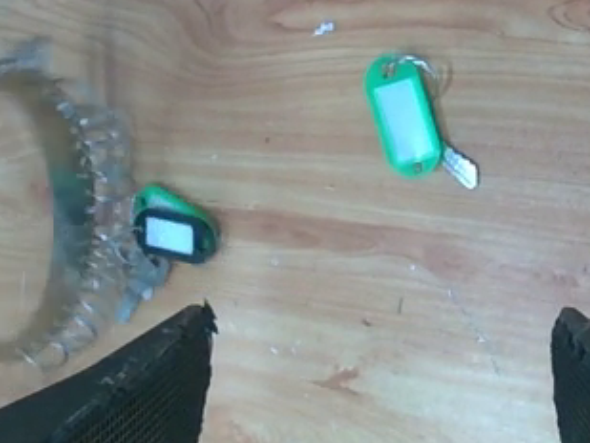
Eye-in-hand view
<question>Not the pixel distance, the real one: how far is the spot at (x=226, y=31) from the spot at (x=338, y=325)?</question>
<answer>approx. 5.5 in</answer>
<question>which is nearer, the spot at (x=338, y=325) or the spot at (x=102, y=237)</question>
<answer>the spot at (x=338, y=325)</answer>
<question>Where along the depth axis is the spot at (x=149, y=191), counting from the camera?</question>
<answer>approx. 15.9 in</answer>
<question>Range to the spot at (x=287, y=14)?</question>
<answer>approx. 13.9 in</answer>
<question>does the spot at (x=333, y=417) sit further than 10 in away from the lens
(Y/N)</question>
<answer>Y</answer>
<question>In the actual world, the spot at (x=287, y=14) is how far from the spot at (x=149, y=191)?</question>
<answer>approx. 4.3 in</answer>
